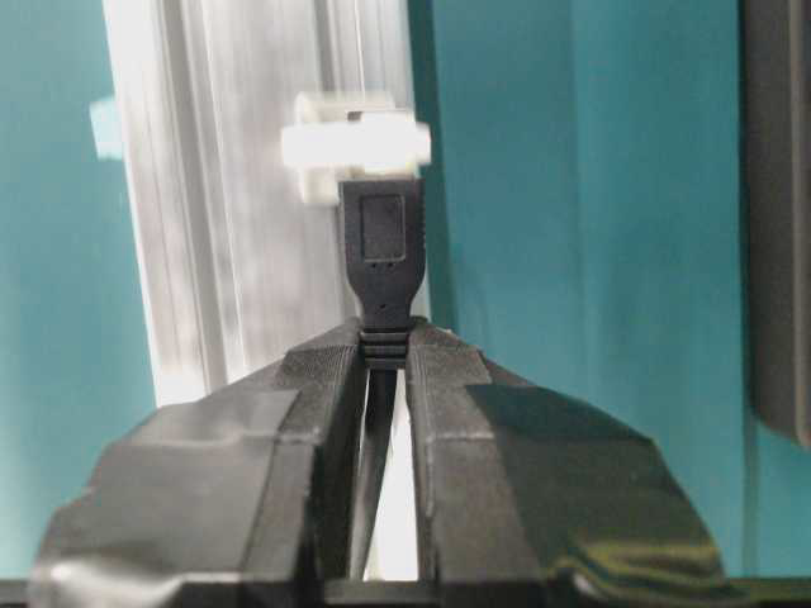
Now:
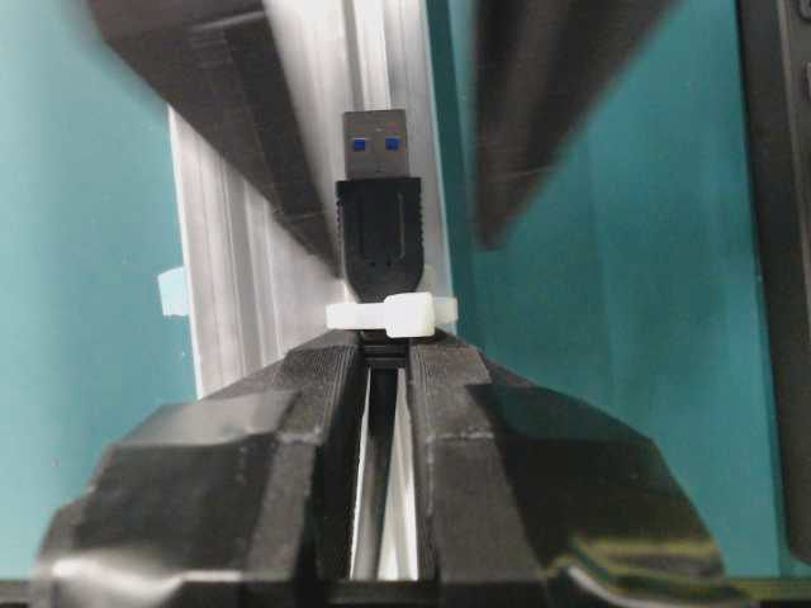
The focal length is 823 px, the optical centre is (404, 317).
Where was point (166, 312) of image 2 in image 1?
[100, 153]
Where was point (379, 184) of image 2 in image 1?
moved
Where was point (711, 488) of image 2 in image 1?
[679, 349]
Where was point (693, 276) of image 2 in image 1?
[674, 126]
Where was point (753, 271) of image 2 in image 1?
[737, 122]
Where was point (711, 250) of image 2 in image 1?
[694, 97]
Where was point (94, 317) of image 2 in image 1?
[19, 158]
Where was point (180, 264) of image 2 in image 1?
[114, 99]
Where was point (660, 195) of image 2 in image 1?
[644, 35]
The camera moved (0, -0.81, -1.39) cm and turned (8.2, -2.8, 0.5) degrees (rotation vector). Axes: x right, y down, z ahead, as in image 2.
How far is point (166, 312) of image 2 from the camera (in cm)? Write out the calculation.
Match in image 1: (100, 153)
Lens distortion: small
With the camera's turn undone = (100, 153) rotated by (-8.2, 2.8, -0.5) degrees = (149, 277)
Shift in y = 277 − 312 = -35 px
Pixels from centre = 277 − 317 = -40 px
Depth = (focal length × move down − pixels from centre × move ahead) ÷ shift = (823 × (-0.81) − (-40) × (-1.39)) ÷ (-35) = (-666.63 − 55.6) ÷ (-35) = -722.23 ÷ (-35) = 20.6 cm
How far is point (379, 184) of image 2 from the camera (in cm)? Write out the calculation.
Match in image 1: it moved, so can't triangulate
Estimated depth ≈ 14.3 cm
